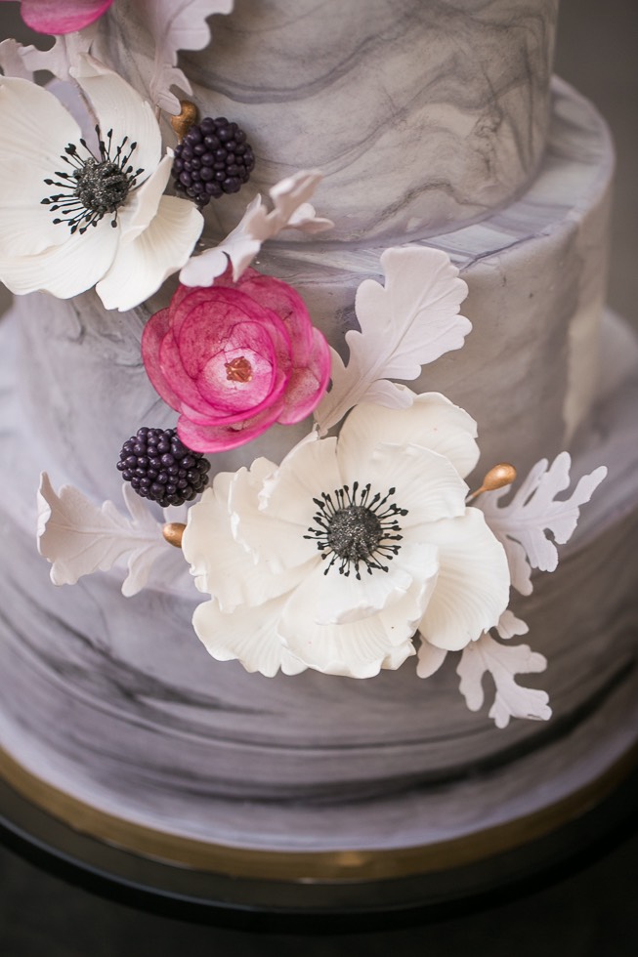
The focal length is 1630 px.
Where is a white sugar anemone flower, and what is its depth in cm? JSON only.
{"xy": [350, 549], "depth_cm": 42.8}
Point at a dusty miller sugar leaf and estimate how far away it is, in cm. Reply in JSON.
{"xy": [397, 330], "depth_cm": 41.6}
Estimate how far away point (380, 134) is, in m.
0.422
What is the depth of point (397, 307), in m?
0.412
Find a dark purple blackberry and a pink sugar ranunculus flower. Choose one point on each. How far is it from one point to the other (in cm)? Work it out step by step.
Dark purple blackberry: at (162, 467), depth ~ 42.3 cm
Pink sugar ranunculus flower: at (235, 359), depth ~ 41.3 cm
Gap in the image plane ~ 3.3 cm
Depth gap = 42.3 - 41.3 = 1.0 cm
Distance = sqrt(gap in the image plane**2 + depth gap**2) = sqrt(3.3**2 + 1.0**2) = 3.4 cm
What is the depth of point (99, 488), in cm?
48.4
